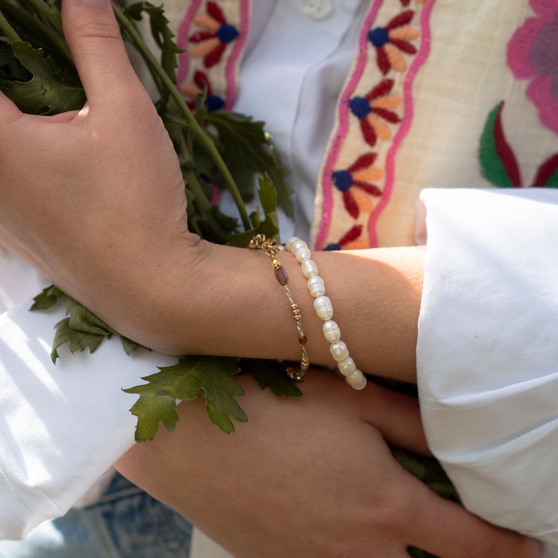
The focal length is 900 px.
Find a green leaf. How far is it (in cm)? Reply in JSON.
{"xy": [185, 390], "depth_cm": 36.1}
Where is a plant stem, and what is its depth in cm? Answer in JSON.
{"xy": [185, 111], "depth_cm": 38.7}
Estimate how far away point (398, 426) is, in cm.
41.1
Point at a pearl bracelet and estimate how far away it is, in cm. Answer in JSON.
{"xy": [325, 313], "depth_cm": 36.7}
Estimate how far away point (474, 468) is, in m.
0.380
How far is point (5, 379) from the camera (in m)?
0.391
